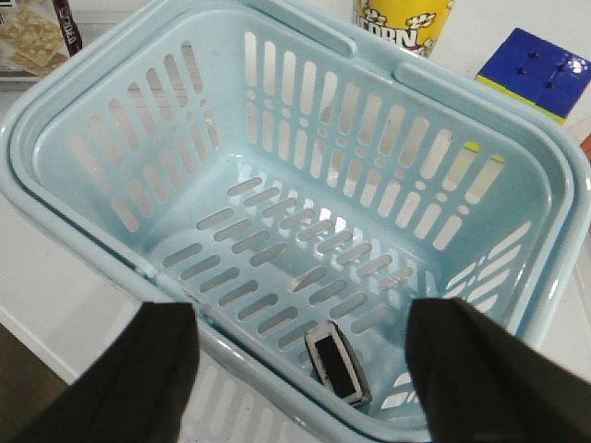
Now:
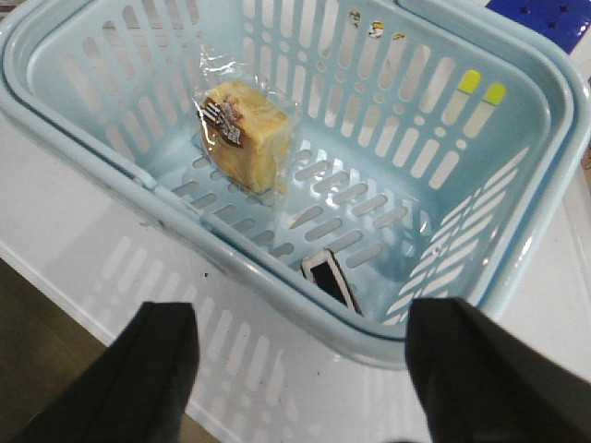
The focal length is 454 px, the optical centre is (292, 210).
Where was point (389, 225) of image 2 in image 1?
[394, 287]
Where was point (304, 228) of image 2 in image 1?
[308, 291]
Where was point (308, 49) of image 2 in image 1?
[309, 116]
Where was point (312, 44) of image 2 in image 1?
[313, 112]
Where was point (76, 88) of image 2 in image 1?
[81, 164]
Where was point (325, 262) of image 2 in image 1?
[329, 336]
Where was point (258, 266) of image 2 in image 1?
[259, 361]
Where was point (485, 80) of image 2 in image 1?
[484, 152]
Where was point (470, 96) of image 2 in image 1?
[470, 165]
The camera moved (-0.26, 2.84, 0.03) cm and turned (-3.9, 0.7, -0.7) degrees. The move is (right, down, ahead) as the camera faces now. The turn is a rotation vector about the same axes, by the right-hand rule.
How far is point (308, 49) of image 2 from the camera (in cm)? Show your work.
Match in image 1: (309, 116)
Lens distortion: small
With the camera's turn undone = (309, 116) rotated by (3.9, -0.7, 0.7) degrees = (305, 83)
Disparity in y = 83 - 49 = 34 px
Pixels from centre = 83 - 210 = -127 px
Depth = (focal length * move down - pixels from centre * move ahead) / disparity = (454 * 2.84 - (-127) * 0.03) / 34 = (1289.36 - (-3.81)) / 34 = 1293.17 / 34 = 38.0 cm
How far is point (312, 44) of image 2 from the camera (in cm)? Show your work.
Match in image 1: (313, 112)
Lens distortion: small
With the camera's turn undone = (313, 112) rotated by (3.9, -0.7, 0.7) degrees = (309, 79)
Disparity in y = 79 - 44 = 35 px
Pixels from centre = 79 - 210 = -131 px
Depth = (focal length * move down - pixels from centre * move ahead) / disparity = (454 * 2.84 - (-131) * 0.03) / 35 = (1289.36 - (-3.93)) / 35 = 1293.29 / 35 = 37.0 cm
